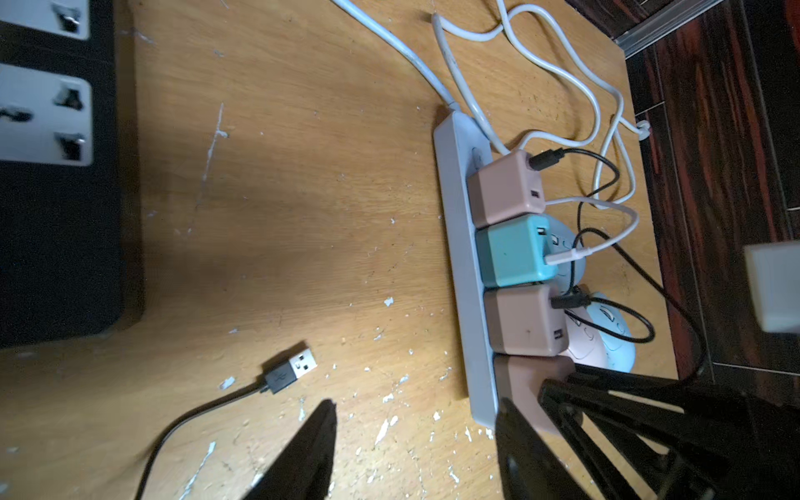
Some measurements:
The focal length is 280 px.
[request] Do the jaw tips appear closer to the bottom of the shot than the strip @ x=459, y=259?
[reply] Yes
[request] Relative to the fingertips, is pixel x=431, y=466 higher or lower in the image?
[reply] Lower
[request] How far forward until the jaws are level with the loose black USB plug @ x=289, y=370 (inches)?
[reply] Around 2.0 in
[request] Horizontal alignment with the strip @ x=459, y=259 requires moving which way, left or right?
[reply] Right
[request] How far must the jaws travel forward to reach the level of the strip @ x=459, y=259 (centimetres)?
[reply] Around 12.9 cm
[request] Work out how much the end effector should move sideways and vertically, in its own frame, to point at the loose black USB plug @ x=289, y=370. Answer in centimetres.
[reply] Left 6.8 cm, down 4.0 cm
